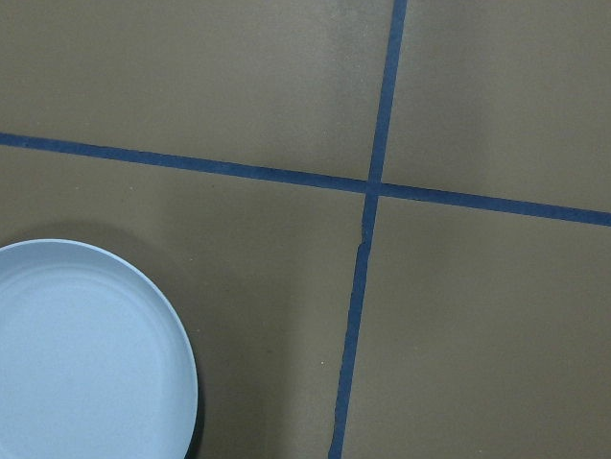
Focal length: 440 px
The depth of pixel (343, 363) is 34.9 centimetres.
The image puts pixel (497, 276) at a depth of 34.2 centimetres.
The distance from the camera to the blue plate at (85, 355) is 35.8 centimetres.
